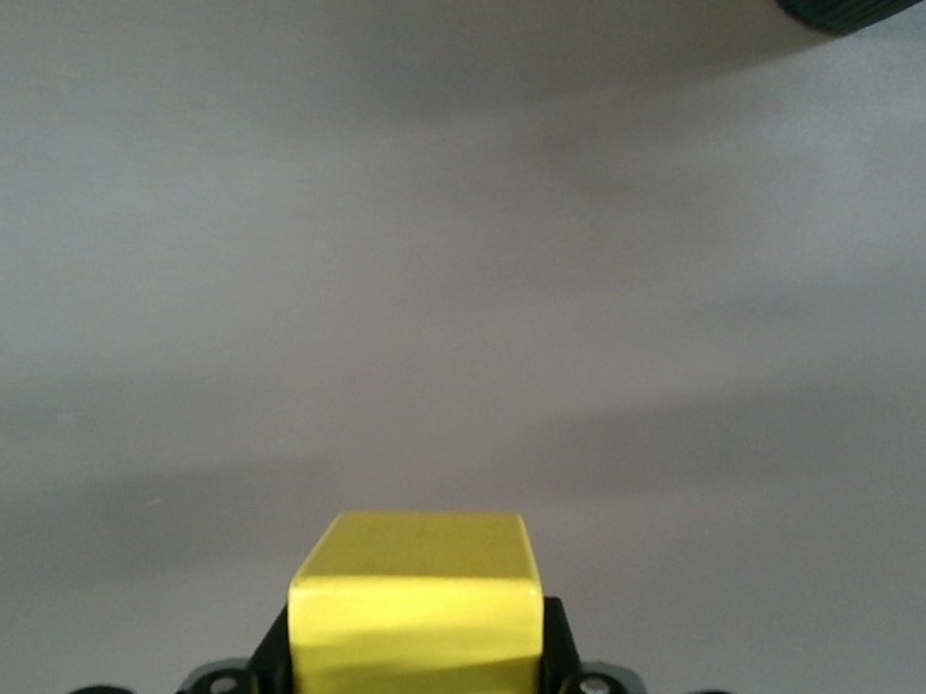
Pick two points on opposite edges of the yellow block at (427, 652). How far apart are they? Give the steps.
Actual size ≈ 4.8 cm
Opposite edges: (291, 652), (539, 652)
Apparent size = 539 - 291 = 248 px
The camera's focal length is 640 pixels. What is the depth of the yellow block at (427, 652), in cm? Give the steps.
Depth = focal length × actual size / apparent size = 640 × 4.8 / 248 = 12.4 cm
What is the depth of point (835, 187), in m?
0.350
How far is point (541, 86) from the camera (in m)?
0.331
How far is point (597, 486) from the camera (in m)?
0.386
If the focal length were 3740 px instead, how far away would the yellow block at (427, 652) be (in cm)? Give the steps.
Depth = focal length × actual size / apparent size = 3740 × 4.8 / 248 = 72.4 cm
